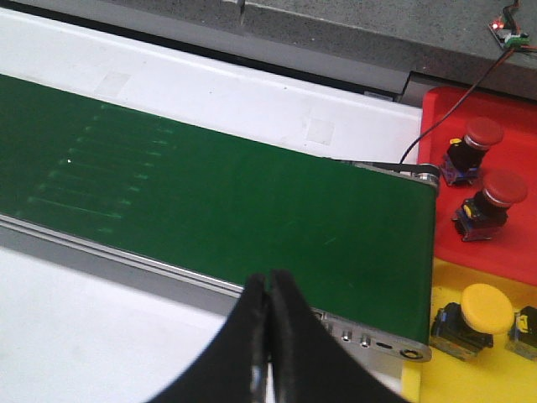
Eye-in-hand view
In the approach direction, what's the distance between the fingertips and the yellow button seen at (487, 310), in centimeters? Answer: 15.7cm from the fingertips.
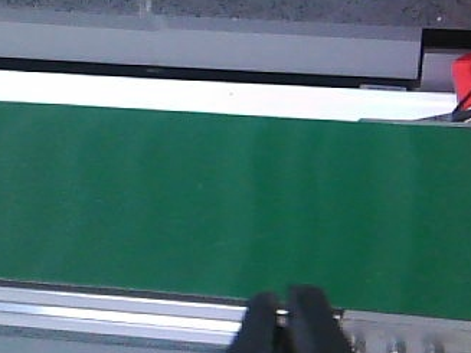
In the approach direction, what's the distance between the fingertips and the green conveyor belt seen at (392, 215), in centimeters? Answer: 18.4cm from the fingertips.
